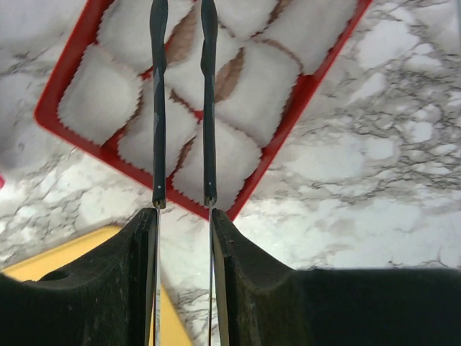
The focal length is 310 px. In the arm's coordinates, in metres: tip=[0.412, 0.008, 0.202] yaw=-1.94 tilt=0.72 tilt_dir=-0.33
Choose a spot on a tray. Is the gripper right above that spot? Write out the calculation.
Tray: at (82, 37)
Going straight down, the gripper lands at: (196, 166)
Offset right in the image ≈ -0.098 m
Offset up in the image ≈ 0.118 m
Image right, in the arm's axes = (cos(yaw), sin(yaw)) = (cos(-1.94), sin(-1.94)) = (-0.361, -0.933)
Image up, in the arm's axes = (-sin(yaw), cos(yaw)) = (0.933, -0.361)
Move = offset right · image right + offset up · image up = -0.098 · (-0.361, -0.933) + 0.118 · (0.933, -0.361) = (0.145, 0.049) m
New position = tip + move = (0.412, 0.008) + (0.145, 0.049) = (0.557, 0.057) m
Length of the move = √(0.145² + 0.049²) = 0.153 m
Lined up (within 0.02 m)? 0.153 ≥ 0.02, so no
